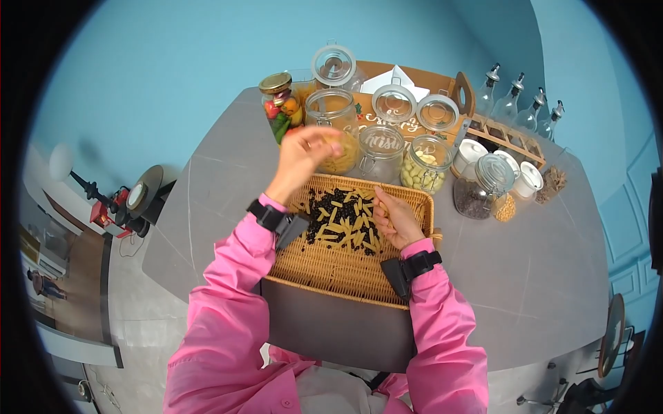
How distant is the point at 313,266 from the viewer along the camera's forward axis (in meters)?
0.43

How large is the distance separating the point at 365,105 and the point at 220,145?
513 millimetres

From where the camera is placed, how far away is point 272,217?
0.30m

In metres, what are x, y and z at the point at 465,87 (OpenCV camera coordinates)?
(0.292, -0.324, 0.374)

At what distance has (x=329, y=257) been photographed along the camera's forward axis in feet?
1.41

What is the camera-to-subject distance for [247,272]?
305 millimetres

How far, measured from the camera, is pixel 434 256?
32.0 centimetres

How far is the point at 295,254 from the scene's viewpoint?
1.442 feet

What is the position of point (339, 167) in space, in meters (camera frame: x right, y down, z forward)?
(-0.012, -0.126, 0.491)

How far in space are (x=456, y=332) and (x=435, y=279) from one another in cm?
9.5

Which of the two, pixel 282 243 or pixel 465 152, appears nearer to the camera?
pixel 282 243

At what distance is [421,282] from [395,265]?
0.05m

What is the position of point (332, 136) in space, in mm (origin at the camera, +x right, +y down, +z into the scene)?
(-18, -129, 305)

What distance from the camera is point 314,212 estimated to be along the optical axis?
0.46 meters

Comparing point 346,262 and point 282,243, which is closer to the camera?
point 282,243

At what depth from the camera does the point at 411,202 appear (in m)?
0.47

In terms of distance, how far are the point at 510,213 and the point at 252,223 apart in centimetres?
59.0

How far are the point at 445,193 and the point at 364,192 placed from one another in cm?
21.7

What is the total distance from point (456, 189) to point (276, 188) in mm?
417

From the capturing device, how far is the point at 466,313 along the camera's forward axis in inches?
10.99

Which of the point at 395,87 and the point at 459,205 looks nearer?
the point at 395,87
